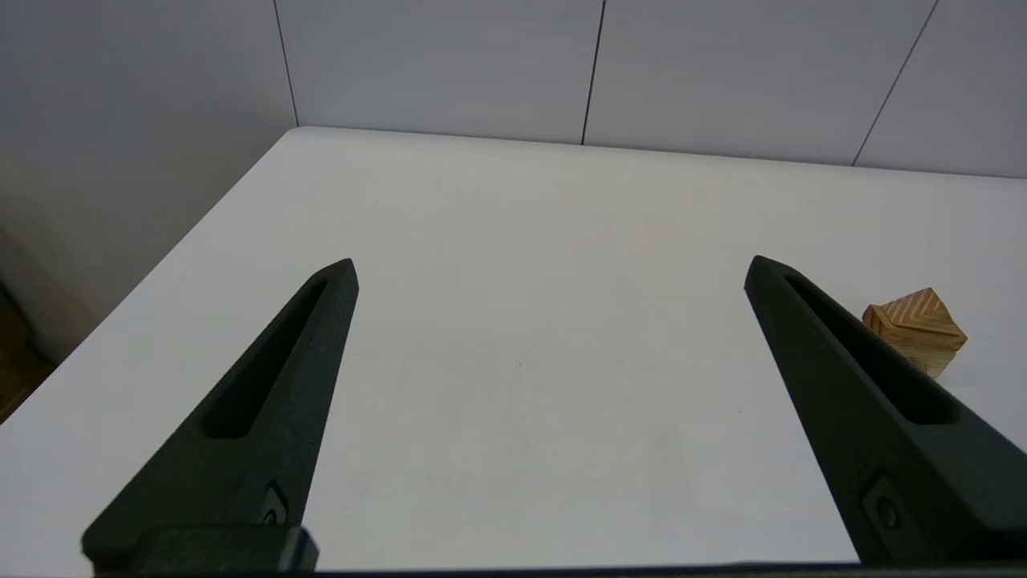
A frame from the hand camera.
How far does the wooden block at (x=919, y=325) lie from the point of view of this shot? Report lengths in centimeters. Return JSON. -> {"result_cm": 39.1}
